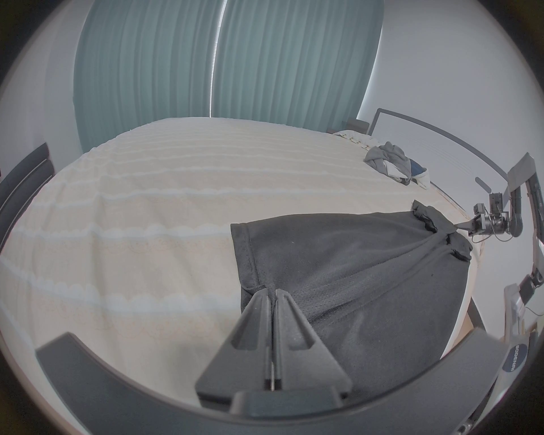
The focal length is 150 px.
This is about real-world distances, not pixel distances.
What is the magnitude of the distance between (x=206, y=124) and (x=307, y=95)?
1.248 metres

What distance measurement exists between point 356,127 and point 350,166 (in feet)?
5.181

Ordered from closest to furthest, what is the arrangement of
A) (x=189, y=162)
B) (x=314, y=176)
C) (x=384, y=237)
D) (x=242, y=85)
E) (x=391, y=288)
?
1. (x=391, y=288)
2. (x=384, y=237)
3. (x=189, y=162)
4. (x=314, y=176)
5. (x=242, y=85)

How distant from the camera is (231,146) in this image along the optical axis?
1.219ft

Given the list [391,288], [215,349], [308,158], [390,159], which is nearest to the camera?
[215,349]

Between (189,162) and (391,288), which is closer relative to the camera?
(391,288)

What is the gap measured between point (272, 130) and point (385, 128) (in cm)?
137.7

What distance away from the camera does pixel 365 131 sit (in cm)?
139.6

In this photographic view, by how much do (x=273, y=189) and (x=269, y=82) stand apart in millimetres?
1527

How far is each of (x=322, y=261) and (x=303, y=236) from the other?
0.032 meters

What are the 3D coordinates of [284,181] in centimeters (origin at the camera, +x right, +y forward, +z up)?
(2.5, 26.8, 6.9)

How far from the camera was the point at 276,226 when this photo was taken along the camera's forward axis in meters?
0.149

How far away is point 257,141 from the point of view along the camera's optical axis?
459mm

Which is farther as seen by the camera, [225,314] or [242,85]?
[242,85]

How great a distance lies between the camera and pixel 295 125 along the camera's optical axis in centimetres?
146.7

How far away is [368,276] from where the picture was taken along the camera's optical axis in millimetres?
118

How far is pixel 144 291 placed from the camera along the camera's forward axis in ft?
0.289

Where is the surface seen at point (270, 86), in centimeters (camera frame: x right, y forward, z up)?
(-0.7, 112.8, 127.3)

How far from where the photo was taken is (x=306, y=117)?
1.431m

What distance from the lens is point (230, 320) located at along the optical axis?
0.092 m

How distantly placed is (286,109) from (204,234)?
1.668m

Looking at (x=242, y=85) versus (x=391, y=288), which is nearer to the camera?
(x=391, y=288)

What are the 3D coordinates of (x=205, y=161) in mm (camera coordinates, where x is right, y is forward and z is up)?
(-136, 277, 117)
